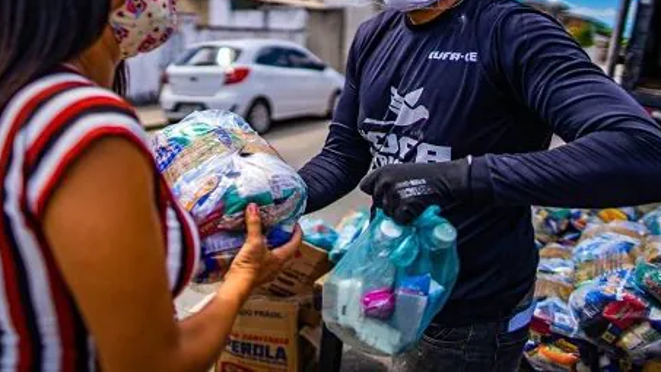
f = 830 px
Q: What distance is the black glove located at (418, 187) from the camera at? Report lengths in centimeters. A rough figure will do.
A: 137 centimeters
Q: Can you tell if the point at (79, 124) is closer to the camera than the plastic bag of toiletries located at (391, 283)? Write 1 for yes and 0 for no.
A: 1
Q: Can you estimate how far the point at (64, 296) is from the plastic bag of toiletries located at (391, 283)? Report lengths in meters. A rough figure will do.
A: 0.58 meters
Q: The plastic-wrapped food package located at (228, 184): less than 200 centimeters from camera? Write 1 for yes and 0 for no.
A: 1
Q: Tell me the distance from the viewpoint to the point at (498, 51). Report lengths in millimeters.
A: 1422 millimeters
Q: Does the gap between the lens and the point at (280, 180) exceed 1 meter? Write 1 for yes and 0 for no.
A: 1
